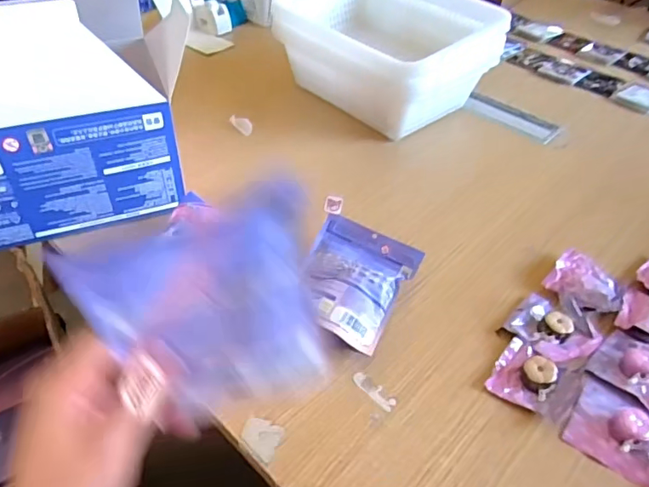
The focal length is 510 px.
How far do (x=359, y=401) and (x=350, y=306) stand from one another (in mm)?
103

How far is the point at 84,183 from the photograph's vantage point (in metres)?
0.631

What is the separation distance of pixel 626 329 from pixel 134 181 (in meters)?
0.626

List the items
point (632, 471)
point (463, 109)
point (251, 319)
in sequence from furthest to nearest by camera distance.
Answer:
point (463, 109)
point (632, 471)
point (251, 319)

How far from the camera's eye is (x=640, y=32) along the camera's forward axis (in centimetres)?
130.8

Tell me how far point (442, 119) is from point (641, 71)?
0.538 metres

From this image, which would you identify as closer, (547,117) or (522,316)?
(522,316)

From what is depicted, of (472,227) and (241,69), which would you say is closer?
(472,227)

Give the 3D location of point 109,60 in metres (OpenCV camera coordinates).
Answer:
(-0.244, -0.208, 0.562)

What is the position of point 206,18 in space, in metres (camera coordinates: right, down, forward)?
(-0.273, -0.517, 1.152)

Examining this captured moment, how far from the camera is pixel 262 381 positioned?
334 millimetres

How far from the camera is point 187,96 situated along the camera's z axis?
36.29 inches

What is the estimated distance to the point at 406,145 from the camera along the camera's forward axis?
2.874 ft

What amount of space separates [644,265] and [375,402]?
415 millimetres

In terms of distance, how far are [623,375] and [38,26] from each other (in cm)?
72.7

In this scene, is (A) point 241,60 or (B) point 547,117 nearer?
(B) point 547,117

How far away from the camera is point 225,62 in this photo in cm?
105.9

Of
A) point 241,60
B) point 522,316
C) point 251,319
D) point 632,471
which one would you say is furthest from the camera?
point 241,60

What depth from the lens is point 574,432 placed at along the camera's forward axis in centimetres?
51.3

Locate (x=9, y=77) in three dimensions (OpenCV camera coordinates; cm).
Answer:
(-34.2, -18.0, 53.4)

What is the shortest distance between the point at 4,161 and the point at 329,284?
402 mm

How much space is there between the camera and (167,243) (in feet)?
0.921

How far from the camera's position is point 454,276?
2.188 ft
